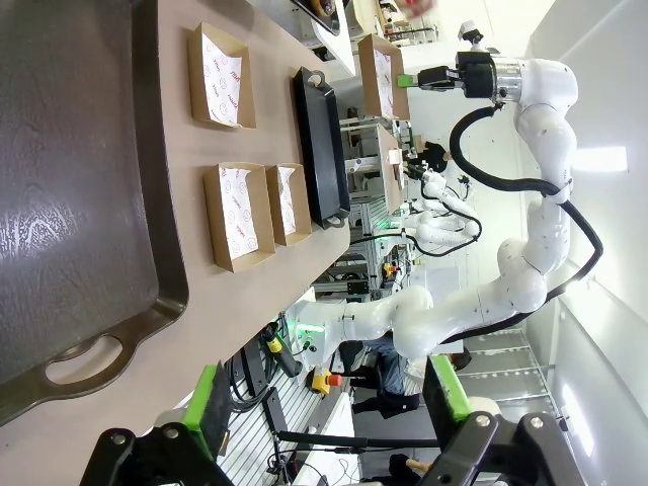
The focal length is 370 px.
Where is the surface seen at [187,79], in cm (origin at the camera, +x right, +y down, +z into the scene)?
(-17.8, -22.2, 42.5)

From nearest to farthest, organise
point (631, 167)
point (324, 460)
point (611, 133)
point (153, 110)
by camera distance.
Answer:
point (153, 110) → point (324, 460) → point (631, 167) → point (611, 133)

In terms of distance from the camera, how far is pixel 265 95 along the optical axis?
64.5 centimetres

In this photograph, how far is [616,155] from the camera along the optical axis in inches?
79.68

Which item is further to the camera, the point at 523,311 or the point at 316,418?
the point at 316,418

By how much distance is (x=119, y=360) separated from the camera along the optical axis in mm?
271

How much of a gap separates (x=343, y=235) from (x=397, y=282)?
75.87 inches

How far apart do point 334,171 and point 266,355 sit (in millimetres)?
536

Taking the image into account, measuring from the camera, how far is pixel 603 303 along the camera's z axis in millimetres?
2419

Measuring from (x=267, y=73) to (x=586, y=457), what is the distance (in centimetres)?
386.6

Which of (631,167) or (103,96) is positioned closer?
(103,96)

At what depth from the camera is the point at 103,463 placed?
7.4cm

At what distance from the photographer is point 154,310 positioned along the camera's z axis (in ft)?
1.140

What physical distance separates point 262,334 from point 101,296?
590mm

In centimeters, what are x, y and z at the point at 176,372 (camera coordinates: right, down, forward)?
(-16.6, 14.0, 37.6)

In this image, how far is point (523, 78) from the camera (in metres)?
0.539

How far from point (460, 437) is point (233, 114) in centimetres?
54.9

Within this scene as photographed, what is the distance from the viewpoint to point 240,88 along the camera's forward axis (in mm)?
550

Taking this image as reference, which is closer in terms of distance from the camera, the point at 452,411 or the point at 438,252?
the point at 452,411

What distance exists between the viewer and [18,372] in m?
0.195

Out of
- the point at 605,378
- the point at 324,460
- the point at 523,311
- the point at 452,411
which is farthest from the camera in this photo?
the point at 605,378

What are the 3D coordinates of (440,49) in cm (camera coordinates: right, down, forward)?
(136.7, -231.4, 368.2)

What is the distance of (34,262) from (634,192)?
2895 mm
